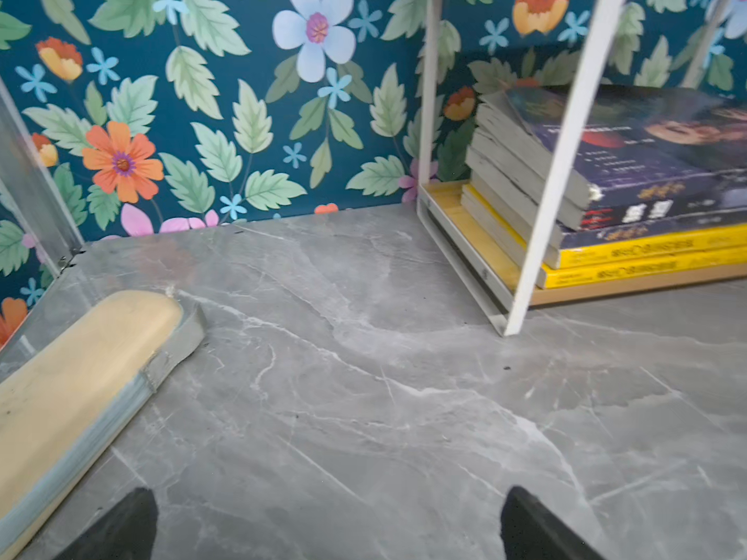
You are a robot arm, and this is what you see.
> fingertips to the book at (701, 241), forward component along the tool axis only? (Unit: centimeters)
Close to 17.0 centimeters.
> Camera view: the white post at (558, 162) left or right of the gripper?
The answer is right.
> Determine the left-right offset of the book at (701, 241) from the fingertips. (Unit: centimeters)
Something like 25.9 centimeters to the right.
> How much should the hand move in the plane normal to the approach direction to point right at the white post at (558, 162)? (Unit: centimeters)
Shift 12.5 centimeters to the right and 6.8 centimeters up.
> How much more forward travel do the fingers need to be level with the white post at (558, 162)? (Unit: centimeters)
13.8 centimeters.
